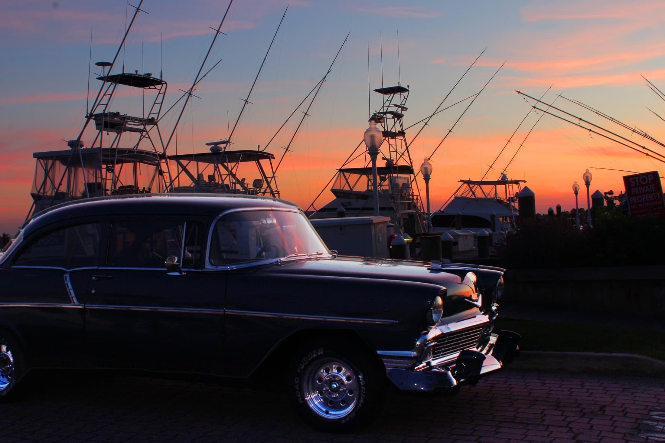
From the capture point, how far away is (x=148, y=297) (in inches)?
210

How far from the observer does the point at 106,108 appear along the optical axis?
2158 cm

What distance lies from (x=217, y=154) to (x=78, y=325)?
776 inches

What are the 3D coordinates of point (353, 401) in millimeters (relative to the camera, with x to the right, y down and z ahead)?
(150, 1277, 4816)

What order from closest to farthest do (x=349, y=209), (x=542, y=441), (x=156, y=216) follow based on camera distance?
(x=542, y=441)
(x=156, y=216)
(x=349, y=209)

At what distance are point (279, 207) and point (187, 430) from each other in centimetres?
207

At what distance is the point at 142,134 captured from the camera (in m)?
23.1

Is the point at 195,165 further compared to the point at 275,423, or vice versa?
the point at 195,165

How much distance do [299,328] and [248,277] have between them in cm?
61

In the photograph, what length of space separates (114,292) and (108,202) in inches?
35.3

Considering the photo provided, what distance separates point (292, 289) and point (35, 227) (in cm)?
260

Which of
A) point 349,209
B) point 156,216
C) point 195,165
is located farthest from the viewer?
point 349,209

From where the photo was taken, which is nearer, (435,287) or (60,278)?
(435,287)

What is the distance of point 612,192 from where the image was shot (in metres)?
36.2

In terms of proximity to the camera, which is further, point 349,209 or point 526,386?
point 349,209

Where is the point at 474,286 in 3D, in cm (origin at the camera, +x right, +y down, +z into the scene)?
(114, 52, 546)

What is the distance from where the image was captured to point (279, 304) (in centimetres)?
496

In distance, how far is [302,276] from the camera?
505 centimetres

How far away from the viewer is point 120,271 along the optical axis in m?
5.51

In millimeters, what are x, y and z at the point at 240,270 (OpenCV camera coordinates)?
(-711, 379, 5265)

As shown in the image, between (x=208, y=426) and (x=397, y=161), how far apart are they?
2591 cm

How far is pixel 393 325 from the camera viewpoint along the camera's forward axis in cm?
467

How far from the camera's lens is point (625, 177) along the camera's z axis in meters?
11.6
